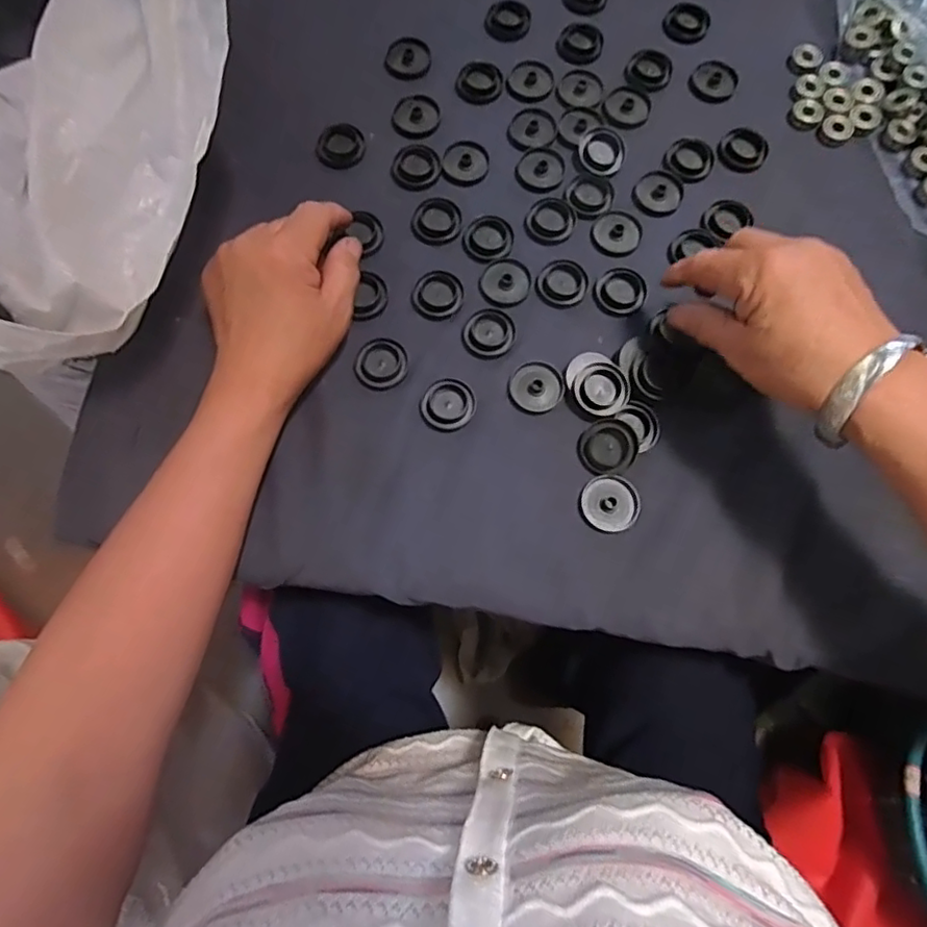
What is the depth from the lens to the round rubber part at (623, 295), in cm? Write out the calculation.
Opposite edges: (593, 292), (647, 292)
Real size across the view ≈ 3.5 cm
Apparent size = 647 − 593 = 54 px
Focal length ≈ 620 px
Depth = focal length × real size / apparent size = 620 × 3.5 / 54 = 40.2 cm
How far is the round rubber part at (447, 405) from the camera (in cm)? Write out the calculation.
Opposite edges: (419, 406), (475, 406)
Real size across the view ≈ 3.4 cm
Apparent size = 475 − 419 = 56 px
Depth = focal length × real size / apparent size = 620 × 3.4 / 56 = 37.6 cm
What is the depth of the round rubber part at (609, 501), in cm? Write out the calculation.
Opposite edges: (578, 504), (640, 504)
Real size across the view ≈ 3.7 cm
Apparent size = 640 − 578 = 62 px
Depth = focal length × real size / apparent size = 620 × 3.7 / 62 = 37.0 cm
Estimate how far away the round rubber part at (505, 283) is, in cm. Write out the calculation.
Opposite edges: (479, 283), (531, 283)
Real size across the view ≈ 3.4 cm
Apparent size = 531 − 479 = 52 px
Depth = focal length × real size / apparent size = 620 × 3.4 / 52 = 40.5 cm
